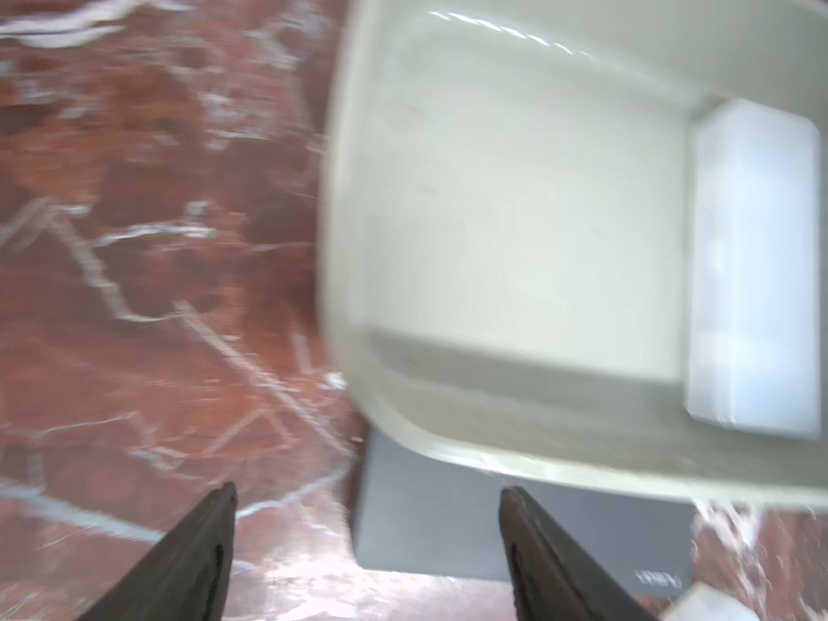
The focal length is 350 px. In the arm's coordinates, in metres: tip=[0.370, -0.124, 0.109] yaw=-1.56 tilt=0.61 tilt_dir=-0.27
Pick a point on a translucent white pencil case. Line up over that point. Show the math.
Translucent white pencil case: pixel (752, 268)
Where the gripper would land: (331, 428)
Error right in the image ≈ 0.257 m
Error up in the image ≈ 0.086 m
Image right, in the arm's axes = (cos(yaw), sin(yaw)) = (cos(-1.56), sin(-1.56)) = (0.011, -1.000)
Image up, in the arm's axes = (-sin(yaw), cos(yaw)) = (1.000, 0.011)
Move = error right × image right + error up × image up = 0.257 × (0.011, -1.000) + 0.086 × (1.000, 0.011) = (0.089, -0.256) m
Target = tip + move = (0.370, -0.124) + (0.089, -0.256) = (0.459, -0.380) m
Distance to move = √(0.089² + (-0.256)²) = 0.271 m
Lined up before the move (within 0.02 m)? 0.271 ≥ 0.02, so no
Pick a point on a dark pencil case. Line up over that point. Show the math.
Dark pencil case: pixel (489, 532)
Where the gripper would land: (331, 428)
Error right in the image ≈ 0.077 m
Error up in the image ≈ -0.047 m
Image right, in the arm's axes = (cos(yaw), sin(yaw)) = (cos(-1.56), sin(-1.56)) = (0.011, -1.000)
Image up, in the arm's axes = (-sin(yaw), cos(yaw)) = (1.000, 0.011)
Move = error right × image right + error up × image up = 0.077 × (0.011, -1.000) + (-0.047) × (1.000, 0.011) = (-0.046, -0.078) m
Target = tip + move = (0.370, -0.124) + (-0.046, -0.078) = (0.324, -0.202) m
Distance to move = √((-0.046)² + (-0.078)²) = 0.091 m
Lined up before the move (within 0.02 m)? 0.091 ≥ 0.02, so no
